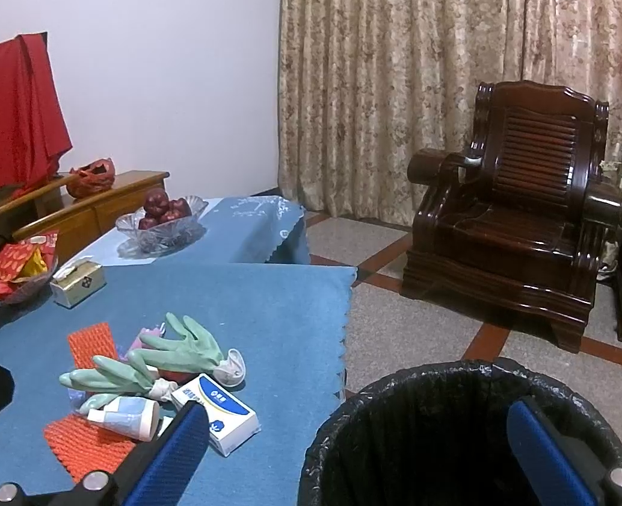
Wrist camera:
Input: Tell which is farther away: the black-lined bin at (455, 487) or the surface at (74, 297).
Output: Farther: the surface at (74, 297)
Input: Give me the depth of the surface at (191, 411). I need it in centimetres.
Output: I'd estimate 10.3 centimetres.
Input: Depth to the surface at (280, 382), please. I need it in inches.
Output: Maybe 18.1 inches.
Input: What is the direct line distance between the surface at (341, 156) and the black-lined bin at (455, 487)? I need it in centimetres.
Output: They're about 235.7 centimetres apart.
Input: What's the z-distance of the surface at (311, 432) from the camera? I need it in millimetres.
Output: Estimated at 378 millimetres.
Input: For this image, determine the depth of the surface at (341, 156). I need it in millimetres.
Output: The camera is 2545 millimetres from the surface at (341, 156).
